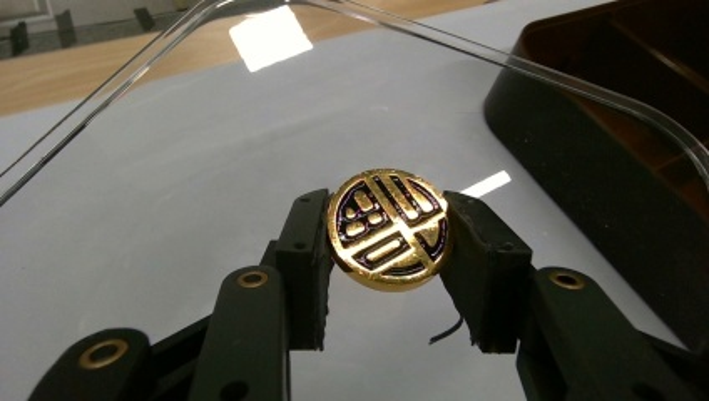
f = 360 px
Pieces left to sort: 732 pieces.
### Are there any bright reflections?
Yes, bright white reflections show on the clear material and the surface.

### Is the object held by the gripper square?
No, the object held by the gripper is round.

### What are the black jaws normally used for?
Gripping and holding objects.

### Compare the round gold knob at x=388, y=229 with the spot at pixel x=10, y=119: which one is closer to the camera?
round gold knob at x=388, y=229

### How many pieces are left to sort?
There are 732 pieces left to sort.

